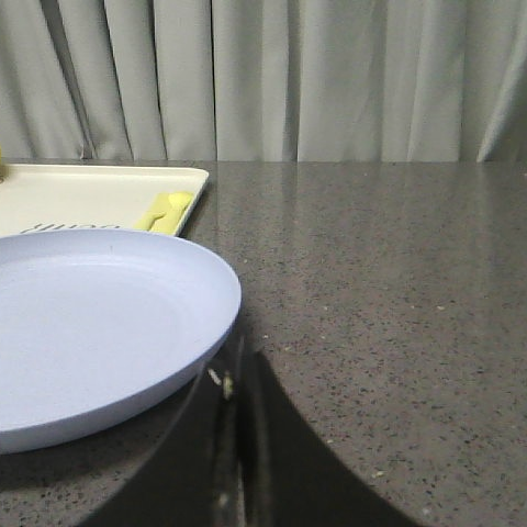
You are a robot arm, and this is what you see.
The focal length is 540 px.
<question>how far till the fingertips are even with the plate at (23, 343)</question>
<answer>177 mm.</answer>
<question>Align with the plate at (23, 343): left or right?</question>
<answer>Left.</answer>
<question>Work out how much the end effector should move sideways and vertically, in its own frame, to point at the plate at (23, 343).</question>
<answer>122 mm to the left, then 90 mm down.</answer>
